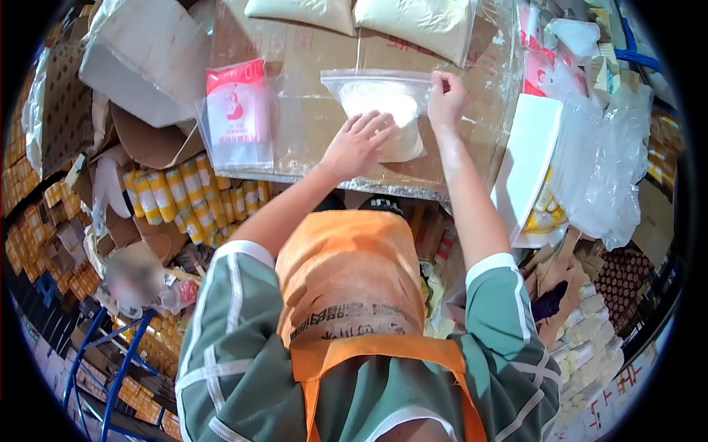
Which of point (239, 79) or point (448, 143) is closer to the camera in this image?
point (448, 143)

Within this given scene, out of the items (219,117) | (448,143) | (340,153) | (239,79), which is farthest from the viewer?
(219,117)

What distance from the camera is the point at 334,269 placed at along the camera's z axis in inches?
18.01

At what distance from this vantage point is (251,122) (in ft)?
1.877

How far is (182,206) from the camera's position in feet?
2.848

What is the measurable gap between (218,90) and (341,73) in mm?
369

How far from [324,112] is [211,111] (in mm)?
342

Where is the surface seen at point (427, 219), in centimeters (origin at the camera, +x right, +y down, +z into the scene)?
(37.6, 5.2, 100.5)

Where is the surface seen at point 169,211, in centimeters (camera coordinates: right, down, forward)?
(-80.5, 1.5, 80.4)

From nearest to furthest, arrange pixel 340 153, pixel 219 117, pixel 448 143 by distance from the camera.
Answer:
pixel 448 143 < pixel 340 153 < pixel 219 117

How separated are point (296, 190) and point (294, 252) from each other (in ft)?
0.665

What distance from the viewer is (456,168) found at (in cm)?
34.8

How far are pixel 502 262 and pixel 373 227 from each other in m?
0.339

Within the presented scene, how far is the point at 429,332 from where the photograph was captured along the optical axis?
1.297m

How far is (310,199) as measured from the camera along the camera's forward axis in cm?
39.6

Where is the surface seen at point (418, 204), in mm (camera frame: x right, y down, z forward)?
(337, -19, 1029)

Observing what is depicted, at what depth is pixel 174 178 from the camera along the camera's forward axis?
31.06 inches

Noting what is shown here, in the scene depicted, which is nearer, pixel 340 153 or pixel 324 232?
pixel 340 153

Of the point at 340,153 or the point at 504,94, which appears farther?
the point at 504,94

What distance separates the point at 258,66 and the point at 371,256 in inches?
22.45

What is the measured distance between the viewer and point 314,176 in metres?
0.394

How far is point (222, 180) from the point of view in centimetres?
101.4

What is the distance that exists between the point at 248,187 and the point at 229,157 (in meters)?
0.637
